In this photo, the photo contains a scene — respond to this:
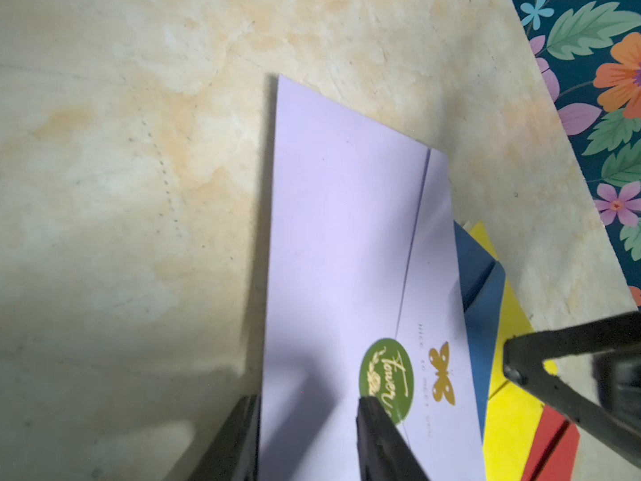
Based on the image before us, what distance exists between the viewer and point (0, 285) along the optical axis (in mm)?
67

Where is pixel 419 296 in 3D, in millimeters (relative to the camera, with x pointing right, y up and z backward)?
(45, -24, -139)

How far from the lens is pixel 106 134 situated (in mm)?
83

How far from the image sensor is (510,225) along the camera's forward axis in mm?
219

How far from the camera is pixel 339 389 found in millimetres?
108

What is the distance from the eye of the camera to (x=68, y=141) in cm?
7.8

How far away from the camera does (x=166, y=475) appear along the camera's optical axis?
0.255 feet

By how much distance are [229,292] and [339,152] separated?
0.234 ft

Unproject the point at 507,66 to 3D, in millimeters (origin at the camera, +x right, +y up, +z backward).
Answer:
(164, 144, -268)

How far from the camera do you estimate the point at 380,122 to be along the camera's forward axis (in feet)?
0.50

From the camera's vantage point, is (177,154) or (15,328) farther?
(177,154)

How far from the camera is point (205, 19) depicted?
0.11 m

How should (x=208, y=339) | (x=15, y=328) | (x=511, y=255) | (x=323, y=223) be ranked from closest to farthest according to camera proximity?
(x=15, y=328) → (x=208, y=339) → (x=323, y=223) → (x=511, y=255)

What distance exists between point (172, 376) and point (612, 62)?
0.53 metres

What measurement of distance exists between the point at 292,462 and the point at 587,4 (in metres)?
0.52

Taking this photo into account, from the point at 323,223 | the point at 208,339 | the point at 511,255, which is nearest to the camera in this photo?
the point at 208,339

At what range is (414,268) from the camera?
0.14 metres

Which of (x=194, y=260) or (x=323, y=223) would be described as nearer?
(x=194, y=260)

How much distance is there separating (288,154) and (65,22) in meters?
0.07

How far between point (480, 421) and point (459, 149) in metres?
0.14

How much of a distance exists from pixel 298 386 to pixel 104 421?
0.05m

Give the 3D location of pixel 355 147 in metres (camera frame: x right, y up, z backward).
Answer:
(0.015, 0.039, -0.134)

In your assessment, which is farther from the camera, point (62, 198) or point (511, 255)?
point (511, 255)
